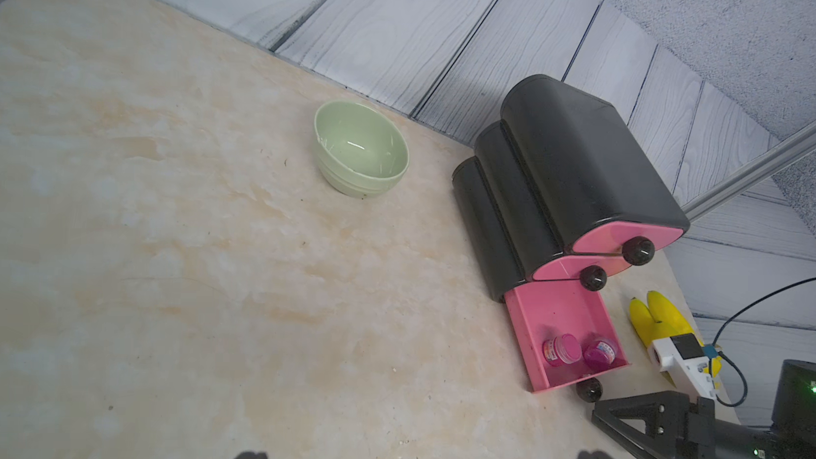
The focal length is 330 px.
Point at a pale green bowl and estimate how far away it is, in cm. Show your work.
Pixel: (360, 143)
Edge pixels: (359, 104), (364, 197)
Apparent size = √((364 − 359)² + (197 − 104)²) = 93 px
Real size ≈ 11.0 cm
Depth = focal length × real size ÷ apparent size = 330 × 11.0 ÷ 93 = 39.0 cm
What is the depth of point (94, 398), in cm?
22.3
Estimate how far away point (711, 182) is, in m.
0.69
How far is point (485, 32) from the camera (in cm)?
45.0
